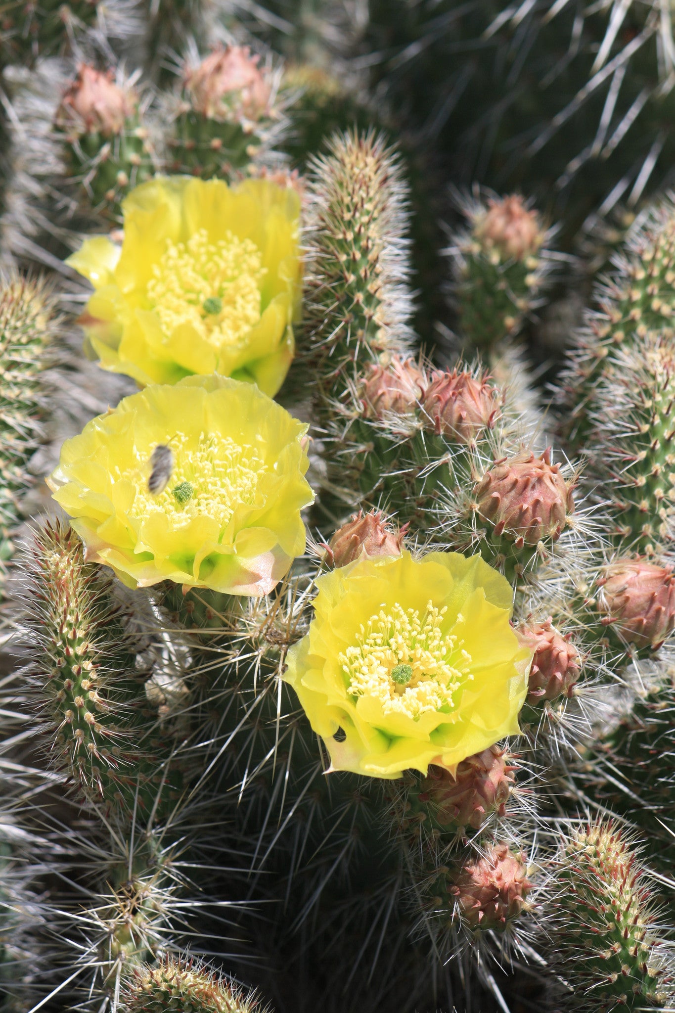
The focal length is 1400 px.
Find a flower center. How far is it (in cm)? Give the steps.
Pixel: (199, 480)
Opposite edges: (136, 492), (266, 466)
Size in the image = √((266 − 136)² + (492 − 466)²) = 133 px
Real size ≈ 3.1 cm
Depth = focal length × real size ÷ size in the image = 1400 × 3.1 ÷ 133 = 32.6 cm
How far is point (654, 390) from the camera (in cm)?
36.6
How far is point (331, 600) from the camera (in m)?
0.303
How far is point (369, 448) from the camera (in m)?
0.360
